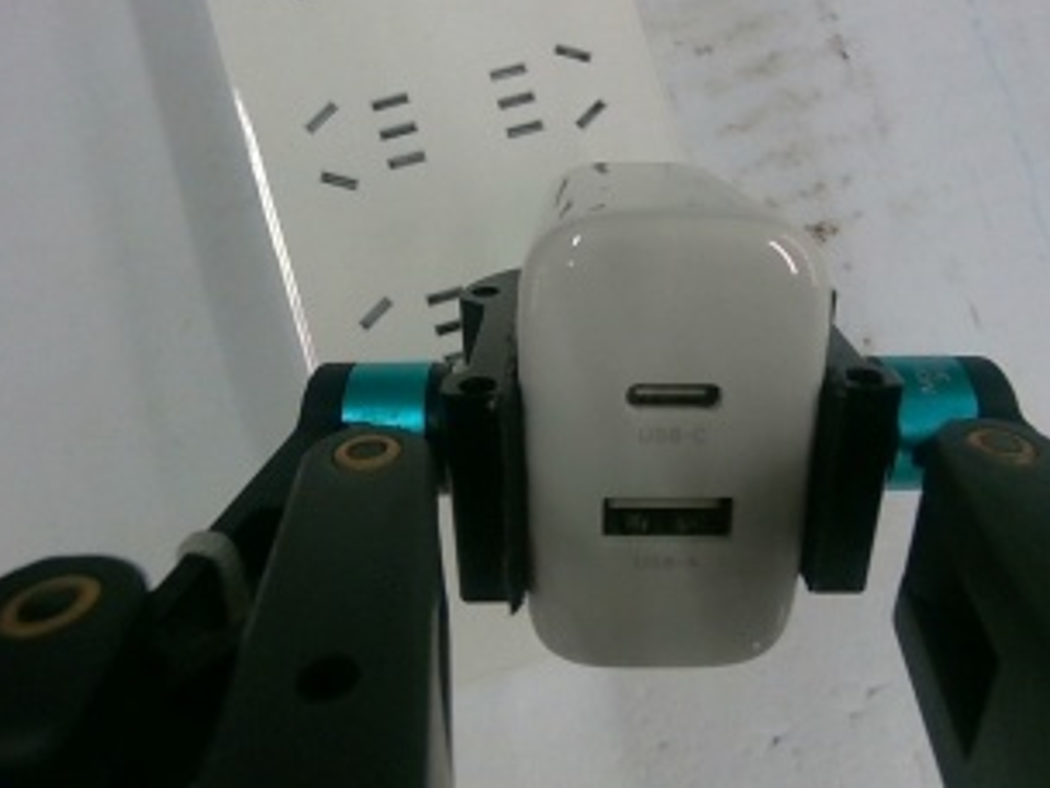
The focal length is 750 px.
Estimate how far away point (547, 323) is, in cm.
7.8
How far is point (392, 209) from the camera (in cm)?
15.3
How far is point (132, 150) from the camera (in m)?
0.18
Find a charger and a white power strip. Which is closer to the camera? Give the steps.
Charger: pixel (675, 285), depth ≈ 7.6 cm
White power strip: pixel (440, 77), depth ≈ 15.6 cm
Compare the depths: 7.6 < 15.6
Closer to the camera: charger
